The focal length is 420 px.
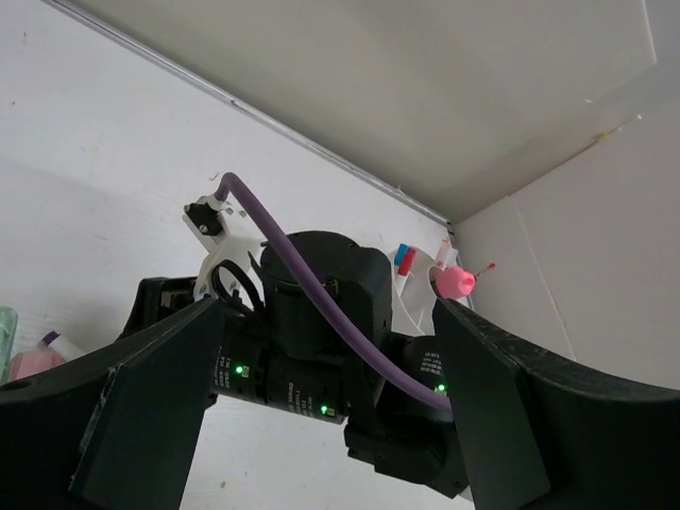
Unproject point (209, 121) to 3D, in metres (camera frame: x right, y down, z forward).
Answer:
(-0.181, -0.189, 0.562)

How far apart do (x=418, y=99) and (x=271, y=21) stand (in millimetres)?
275

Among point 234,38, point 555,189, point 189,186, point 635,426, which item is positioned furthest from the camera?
point 555,189

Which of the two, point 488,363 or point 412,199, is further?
point 412,199

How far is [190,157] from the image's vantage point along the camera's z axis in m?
0.509

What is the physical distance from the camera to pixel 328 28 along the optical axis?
576mm

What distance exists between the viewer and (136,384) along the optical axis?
3.49 inches

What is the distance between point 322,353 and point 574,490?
17.8cm

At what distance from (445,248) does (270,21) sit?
40.0 cm

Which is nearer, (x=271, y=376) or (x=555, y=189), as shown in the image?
(x=271, y=376)

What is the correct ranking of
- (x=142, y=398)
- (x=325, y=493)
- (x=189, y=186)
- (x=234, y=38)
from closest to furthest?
(x=142, y=398)
(x=325, y=493)
(x=189, y=186)
(x=234, y=38)

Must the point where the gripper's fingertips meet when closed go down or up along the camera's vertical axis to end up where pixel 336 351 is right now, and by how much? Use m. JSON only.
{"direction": "down", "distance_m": 0.035}

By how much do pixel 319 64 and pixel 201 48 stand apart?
0.556 ft

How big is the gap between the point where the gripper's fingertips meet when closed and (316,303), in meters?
0.047

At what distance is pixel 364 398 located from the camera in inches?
8.98

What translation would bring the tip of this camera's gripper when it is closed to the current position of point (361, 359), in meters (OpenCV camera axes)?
(0.016, 0.037, 0.076)

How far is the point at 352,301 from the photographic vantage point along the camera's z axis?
209mm

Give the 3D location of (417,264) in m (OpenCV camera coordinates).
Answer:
(0.101, 0.004, 0.570)

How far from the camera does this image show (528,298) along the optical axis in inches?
33.79

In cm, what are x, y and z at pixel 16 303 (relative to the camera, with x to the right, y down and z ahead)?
(-25.3, 3.3, 31.8)

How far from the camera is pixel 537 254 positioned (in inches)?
34.22

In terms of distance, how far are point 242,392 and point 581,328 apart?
0.719 metres

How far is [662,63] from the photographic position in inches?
27.41

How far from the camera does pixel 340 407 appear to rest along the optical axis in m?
0.246

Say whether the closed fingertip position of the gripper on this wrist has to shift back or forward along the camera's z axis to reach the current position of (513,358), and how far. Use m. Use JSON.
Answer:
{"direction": "back", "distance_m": 0.062}

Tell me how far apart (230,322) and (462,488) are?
0.171m
